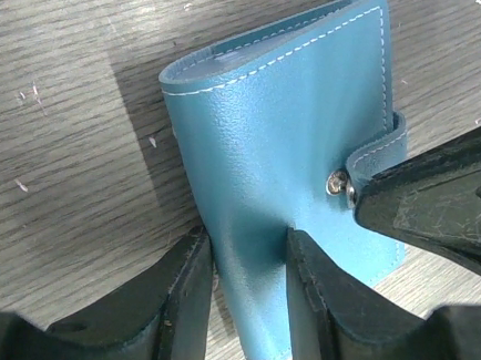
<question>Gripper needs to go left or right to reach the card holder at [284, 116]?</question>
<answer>Right, judging by the image.</answer>
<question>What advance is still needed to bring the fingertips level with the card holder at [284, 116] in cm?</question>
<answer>1.2 cm ahead.</answer>
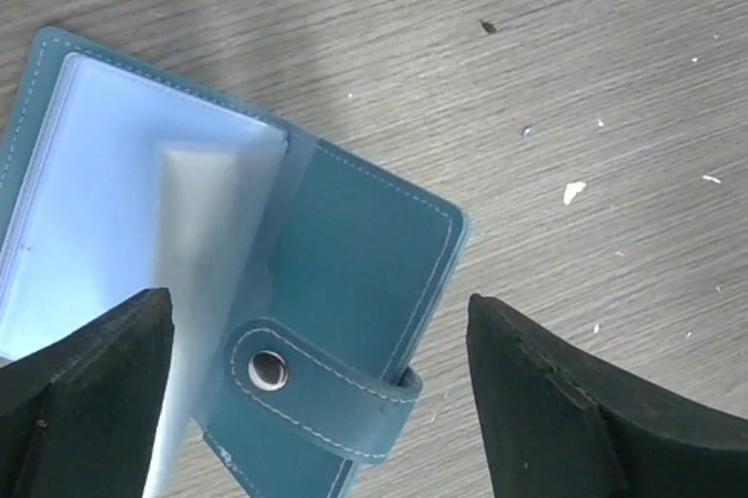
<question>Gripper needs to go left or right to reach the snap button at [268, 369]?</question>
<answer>Left, judging by the image.</answer>
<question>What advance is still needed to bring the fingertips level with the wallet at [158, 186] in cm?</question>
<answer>5.5 cm ahead.</answer>
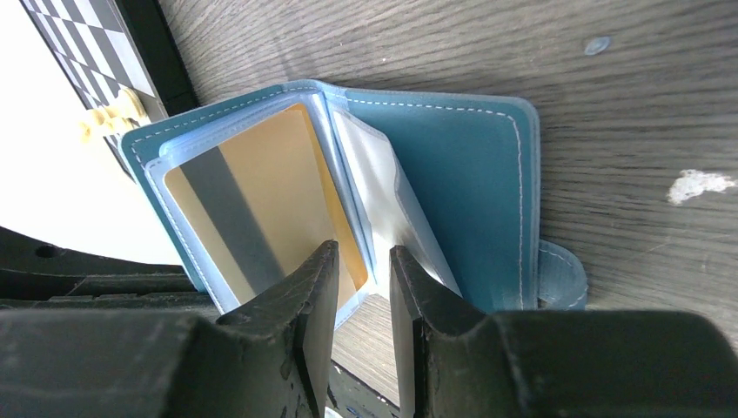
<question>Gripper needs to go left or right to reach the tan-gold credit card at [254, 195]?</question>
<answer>Left, judging by the image.</answer>
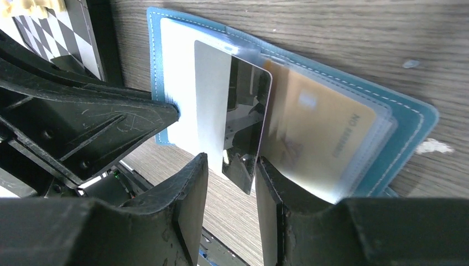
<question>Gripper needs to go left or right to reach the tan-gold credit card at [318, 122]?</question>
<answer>Right, judging by the image.</answer>
